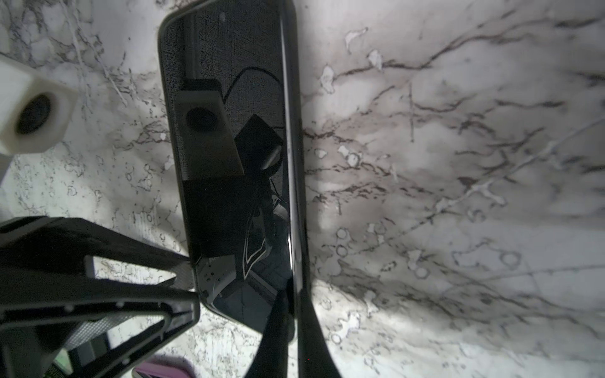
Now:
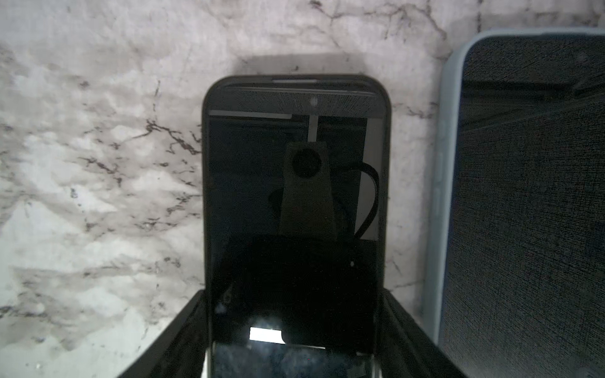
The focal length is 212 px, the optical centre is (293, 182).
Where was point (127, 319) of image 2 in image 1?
out of view
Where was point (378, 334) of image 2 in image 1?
moved
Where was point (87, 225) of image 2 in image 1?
out of view
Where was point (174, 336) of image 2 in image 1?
on the gripper
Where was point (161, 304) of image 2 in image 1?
out of view
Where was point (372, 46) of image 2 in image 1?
out of view
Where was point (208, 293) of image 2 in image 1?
on the gripper
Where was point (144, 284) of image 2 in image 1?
out of view
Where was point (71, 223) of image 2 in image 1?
out of view
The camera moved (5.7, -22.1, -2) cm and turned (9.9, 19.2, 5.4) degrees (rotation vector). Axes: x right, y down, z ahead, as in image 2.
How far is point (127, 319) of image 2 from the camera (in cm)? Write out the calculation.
Match in image 1: out of view, so can't triangulate
Estimated depth ≈ 10.4 cm
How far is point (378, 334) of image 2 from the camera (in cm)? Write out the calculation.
Match in image 1: it moved, so can't triangulate
Estimated depth ≈ 8.8 cm
